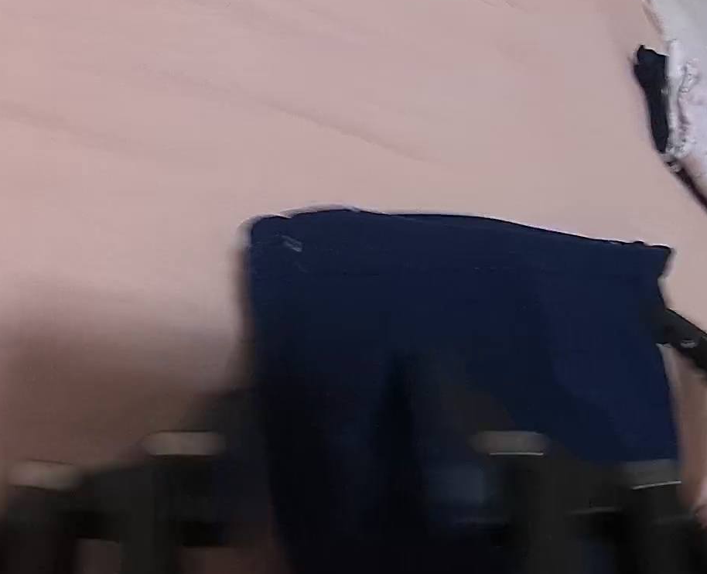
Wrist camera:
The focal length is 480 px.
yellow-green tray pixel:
Not in frame.
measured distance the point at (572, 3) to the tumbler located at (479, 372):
Not in this picture.
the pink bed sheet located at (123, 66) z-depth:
13.1cm.
